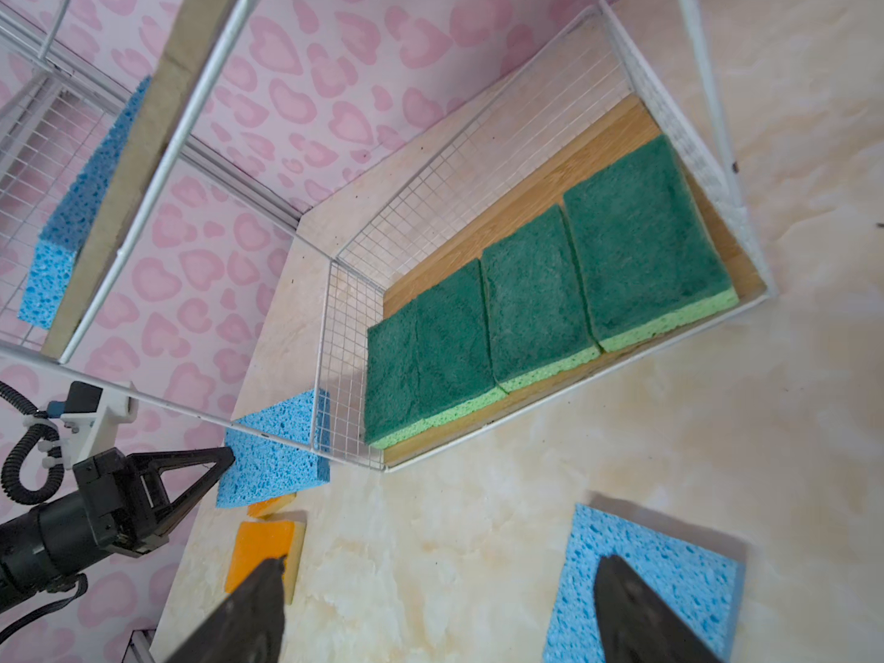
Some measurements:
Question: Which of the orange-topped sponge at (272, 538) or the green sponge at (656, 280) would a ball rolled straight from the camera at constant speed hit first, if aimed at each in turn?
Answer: The green sponge

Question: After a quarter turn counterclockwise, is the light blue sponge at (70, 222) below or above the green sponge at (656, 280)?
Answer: Below

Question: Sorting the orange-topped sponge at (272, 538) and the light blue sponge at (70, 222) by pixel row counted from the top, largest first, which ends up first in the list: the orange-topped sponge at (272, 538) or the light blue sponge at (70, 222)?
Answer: The orange-topped sponge

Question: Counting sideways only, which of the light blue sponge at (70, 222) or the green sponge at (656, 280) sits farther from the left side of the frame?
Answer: The green sponge

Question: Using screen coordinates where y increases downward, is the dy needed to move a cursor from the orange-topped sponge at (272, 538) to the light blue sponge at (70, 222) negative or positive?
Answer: Negative

